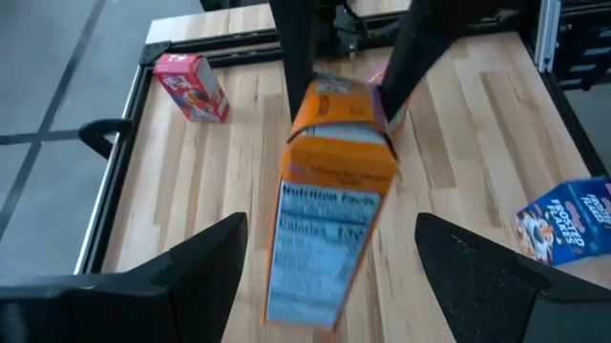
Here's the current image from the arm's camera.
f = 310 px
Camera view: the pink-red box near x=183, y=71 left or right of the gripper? Pretty sure it's left.
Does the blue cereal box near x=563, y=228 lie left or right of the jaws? Hmm, right.
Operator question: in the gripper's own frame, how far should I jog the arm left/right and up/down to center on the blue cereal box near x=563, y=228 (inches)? Move 10.3 in right and 4.3 in down.
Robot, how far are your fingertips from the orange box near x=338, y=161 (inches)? It's 1.0 in.
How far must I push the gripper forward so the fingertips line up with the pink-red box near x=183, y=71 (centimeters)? About 39.2 cm, forward only.
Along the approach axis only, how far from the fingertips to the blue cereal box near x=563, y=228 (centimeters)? 19.1 cm from the fingertips.
